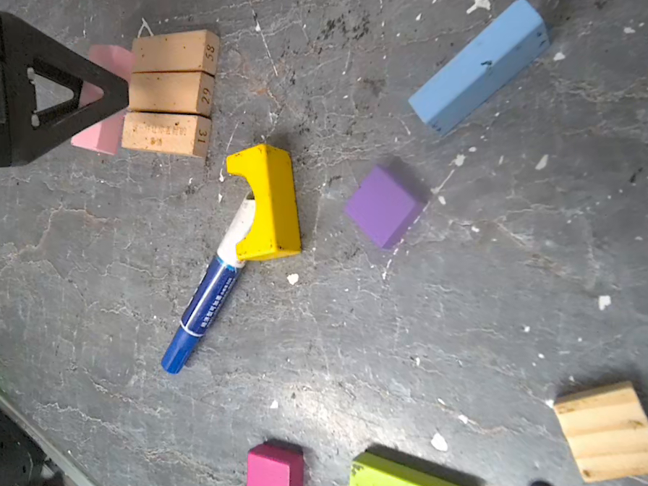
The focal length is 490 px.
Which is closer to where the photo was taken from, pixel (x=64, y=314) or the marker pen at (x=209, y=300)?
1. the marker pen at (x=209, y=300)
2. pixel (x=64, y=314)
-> 1
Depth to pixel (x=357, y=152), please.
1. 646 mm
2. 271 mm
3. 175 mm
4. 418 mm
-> 2
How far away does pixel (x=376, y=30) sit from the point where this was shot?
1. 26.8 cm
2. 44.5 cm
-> 1
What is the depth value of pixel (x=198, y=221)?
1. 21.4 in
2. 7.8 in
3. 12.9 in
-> 3
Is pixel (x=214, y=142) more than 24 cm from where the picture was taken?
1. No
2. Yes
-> 2
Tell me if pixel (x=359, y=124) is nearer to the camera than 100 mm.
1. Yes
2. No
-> 2
